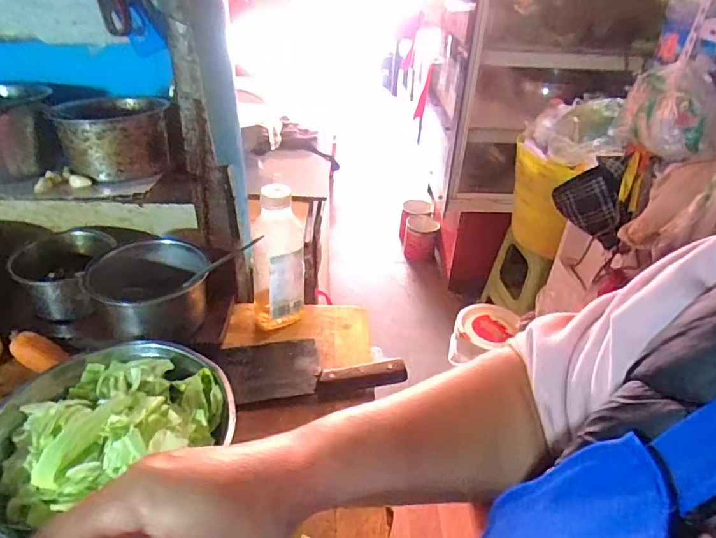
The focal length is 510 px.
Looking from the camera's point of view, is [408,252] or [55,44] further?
[408,252]

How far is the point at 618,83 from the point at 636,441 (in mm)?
1883

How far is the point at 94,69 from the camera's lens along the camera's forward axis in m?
0.646

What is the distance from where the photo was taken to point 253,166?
116.4cm

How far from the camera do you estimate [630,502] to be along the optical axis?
0.622 ft

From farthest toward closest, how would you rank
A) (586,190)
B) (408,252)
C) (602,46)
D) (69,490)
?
(408,252), (602,46), (586,190), (69,490)

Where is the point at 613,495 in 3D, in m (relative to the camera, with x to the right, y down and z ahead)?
(0.099, 0.088, 0.198)

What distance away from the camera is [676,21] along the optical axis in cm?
114.9

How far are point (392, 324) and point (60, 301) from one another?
1436 mm

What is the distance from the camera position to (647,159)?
105.2 centimetres

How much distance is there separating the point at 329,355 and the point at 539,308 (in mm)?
914

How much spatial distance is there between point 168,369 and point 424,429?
0.379m

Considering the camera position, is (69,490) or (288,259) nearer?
(69,490)

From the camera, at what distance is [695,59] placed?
3.231ft

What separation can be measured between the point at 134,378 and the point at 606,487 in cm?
49.6

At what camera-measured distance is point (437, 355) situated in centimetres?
198.0

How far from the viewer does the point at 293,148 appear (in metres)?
1.178

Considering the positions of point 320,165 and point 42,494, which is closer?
point 42,494

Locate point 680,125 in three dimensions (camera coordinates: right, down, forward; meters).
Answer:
(0.608, -0.270, 0.962)

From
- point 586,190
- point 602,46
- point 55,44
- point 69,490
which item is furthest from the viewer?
point 602,46

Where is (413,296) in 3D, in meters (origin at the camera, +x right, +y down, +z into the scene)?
(0.223, 0.108, 2.037)

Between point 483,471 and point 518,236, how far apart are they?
139.8 cm

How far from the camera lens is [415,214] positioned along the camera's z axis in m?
2.343
